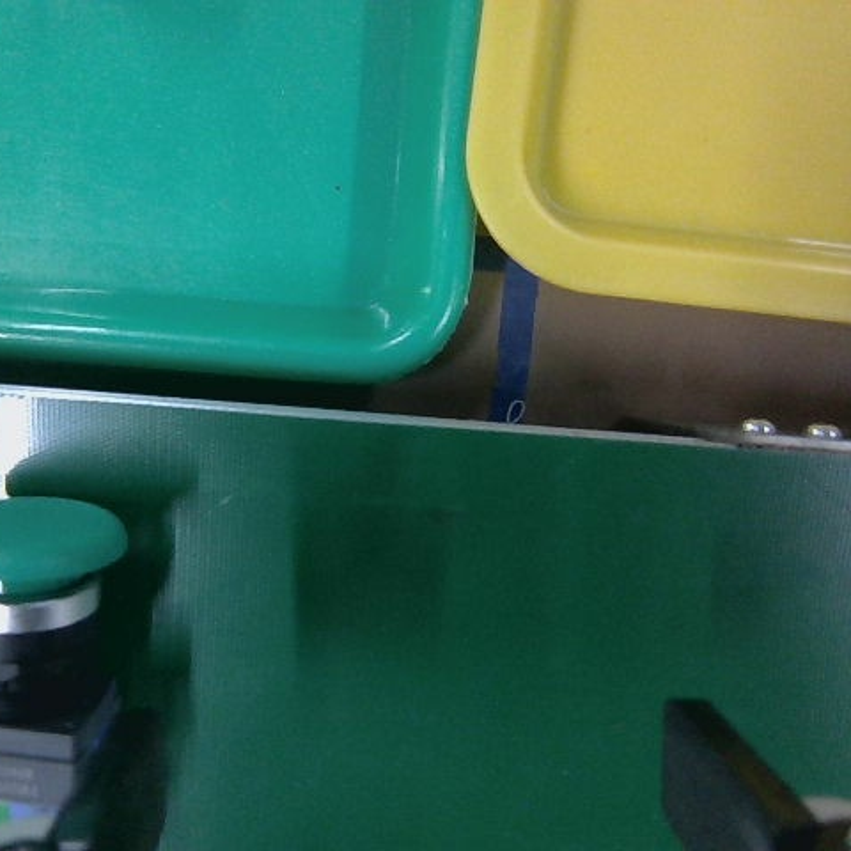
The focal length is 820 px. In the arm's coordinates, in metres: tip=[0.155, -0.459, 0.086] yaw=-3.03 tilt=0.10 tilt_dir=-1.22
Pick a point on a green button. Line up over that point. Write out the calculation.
Green button: at (20, 545)
Going straight down, the gripper lands at: (402, 687)
Gap right in the image ≈ -0.072 m
Gap up in the image ≈ 0.036 m
Image right, in the arm's axes = (cos(yaw), sin(yaw)) = (cos(-3.03), sin(-3.03)) = (-0.994, -0.111)
Image up, in the arm's axes = (-sin(yaw), cos(yaw)) = (0.111, -0.994)
Move = gap right × image right + gap up × image up = -0.072 × (-0.994, -0.111) + 0.036 × (0.111, -0.994) = (0.076, -0.028) m
New position = tip + move = (0.155, -0.459) + (0.076, -0.028) = (0.231, -0.487) m
Length of the move = √(0.076² + (-0.028)²) = 0.081 m
Lined up before moving (within 0.02 m)? 0.081 ≥ 0.02, so no
